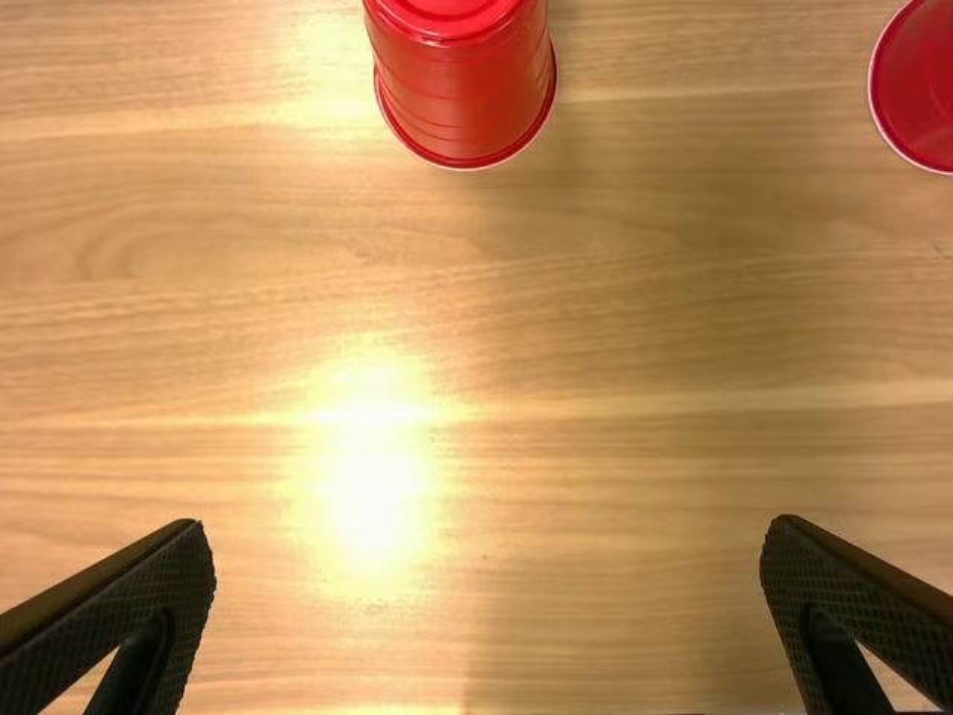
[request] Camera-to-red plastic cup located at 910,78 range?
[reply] 27.6 centimeters
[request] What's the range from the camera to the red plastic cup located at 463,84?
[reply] 22.3 centimeters
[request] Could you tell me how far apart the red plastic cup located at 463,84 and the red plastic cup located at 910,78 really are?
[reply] 22.0 centimeters
